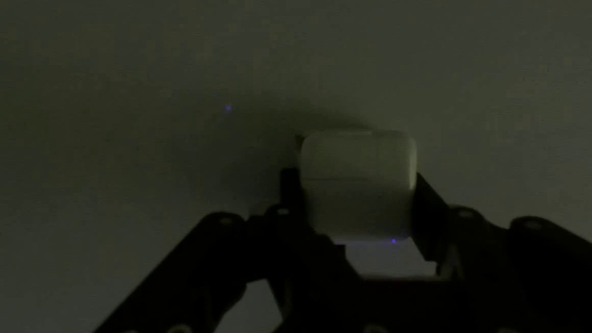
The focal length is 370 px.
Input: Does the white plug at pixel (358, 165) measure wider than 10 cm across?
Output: no
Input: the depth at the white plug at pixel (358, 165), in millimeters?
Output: It's 147 mm away.
